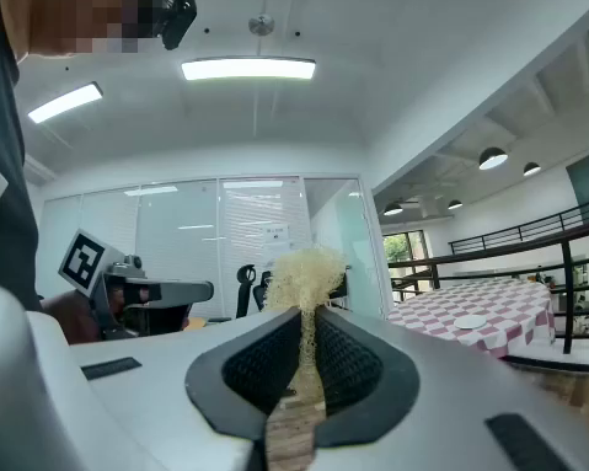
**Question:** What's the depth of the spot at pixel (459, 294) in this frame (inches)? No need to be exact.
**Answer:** 41 in

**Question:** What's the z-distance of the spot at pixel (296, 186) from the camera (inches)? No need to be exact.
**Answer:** 97 in

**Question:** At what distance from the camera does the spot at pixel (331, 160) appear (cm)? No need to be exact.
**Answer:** 260 cm

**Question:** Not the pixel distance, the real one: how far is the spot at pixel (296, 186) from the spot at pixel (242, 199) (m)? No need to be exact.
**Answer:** 0.75 m

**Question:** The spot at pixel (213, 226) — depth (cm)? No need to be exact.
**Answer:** 216 cm

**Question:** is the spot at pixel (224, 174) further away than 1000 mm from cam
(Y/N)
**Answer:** Y

